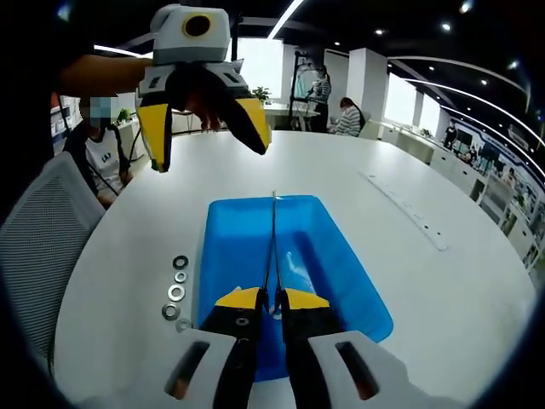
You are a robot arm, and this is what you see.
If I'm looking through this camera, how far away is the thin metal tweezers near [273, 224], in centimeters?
21.2

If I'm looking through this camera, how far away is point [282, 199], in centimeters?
20.2

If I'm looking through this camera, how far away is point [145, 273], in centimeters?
15.7

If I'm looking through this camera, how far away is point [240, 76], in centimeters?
13.6

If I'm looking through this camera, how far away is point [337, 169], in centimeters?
42.8

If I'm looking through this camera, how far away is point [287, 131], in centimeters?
75.6

